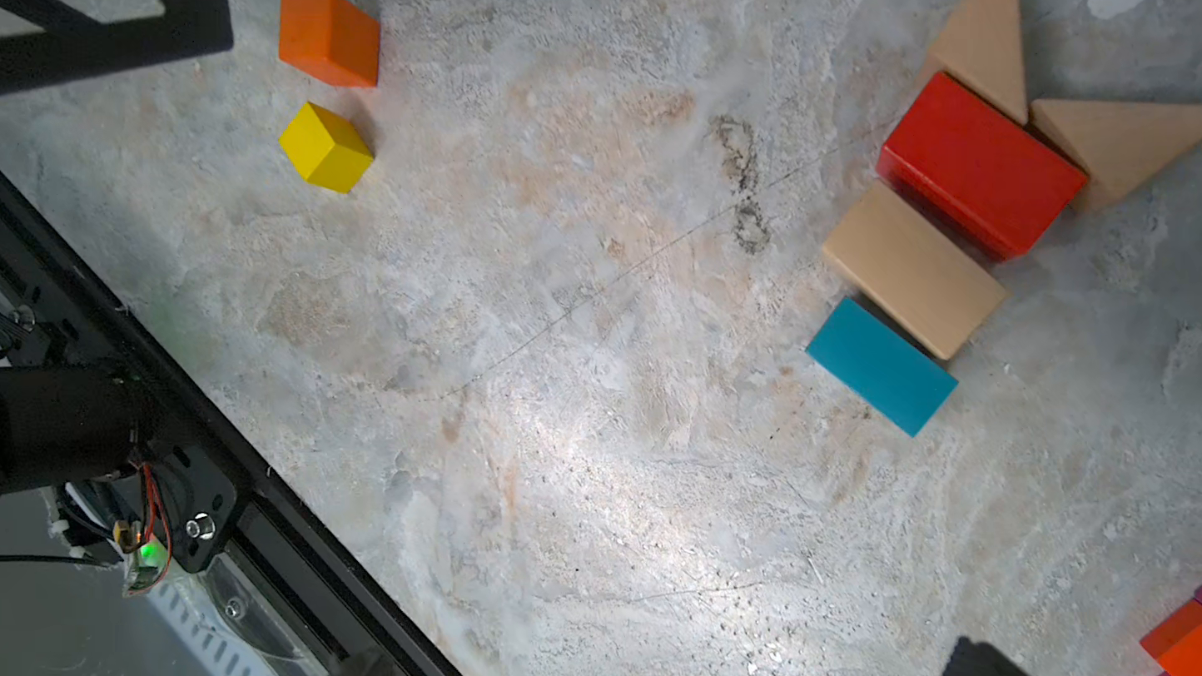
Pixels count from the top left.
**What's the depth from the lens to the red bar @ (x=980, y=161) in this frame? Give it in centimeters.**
Looks like 19.4 cm.

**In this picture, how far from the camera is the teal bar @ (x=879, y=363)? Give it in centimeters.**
I'd estimate 20.9 cm.

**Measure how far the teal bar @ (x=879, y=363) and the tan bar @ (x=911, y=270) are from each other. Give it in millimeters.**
That's roughly 33 mm.

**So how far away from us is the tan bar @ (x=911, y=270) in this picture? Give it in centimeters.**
It's about 19.9 cm away.

